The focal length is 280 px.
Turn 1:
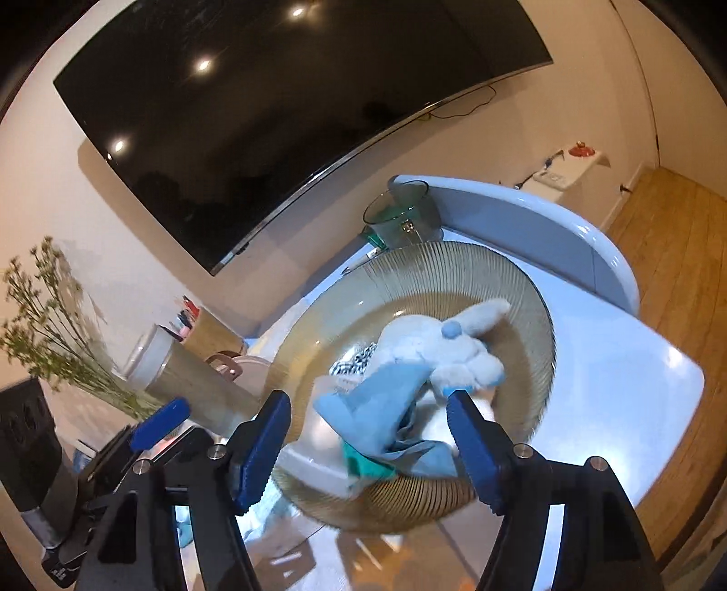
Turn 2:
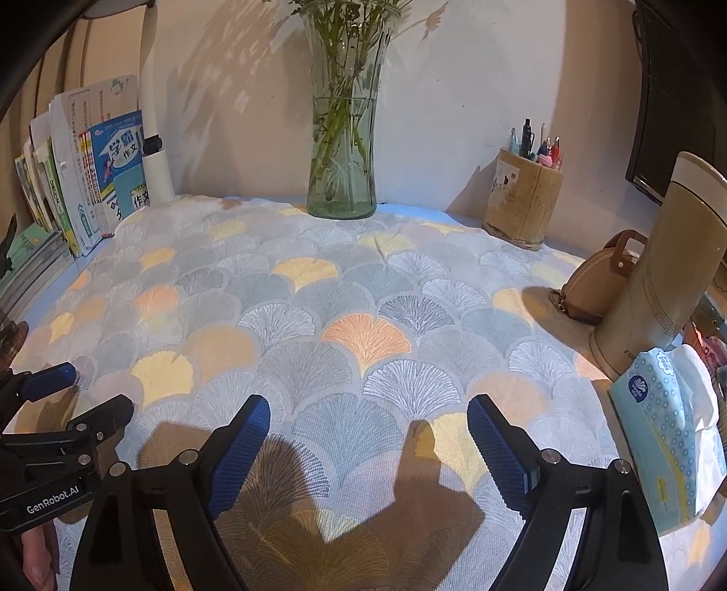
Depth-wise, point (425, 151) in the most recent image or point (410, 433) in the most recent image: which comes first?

Point (410, 433) in the most recent image

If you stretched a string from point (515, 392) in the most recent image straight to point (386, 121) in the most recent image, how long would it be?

36.2 cm

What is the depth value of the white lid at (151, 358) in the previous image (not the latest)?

21.1 cm

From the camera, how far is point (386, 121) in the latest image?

31.3 cm

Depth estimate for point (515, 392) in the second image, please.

16.0 cm

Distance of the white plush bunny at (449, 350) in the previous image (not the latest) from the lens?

20.8 cm

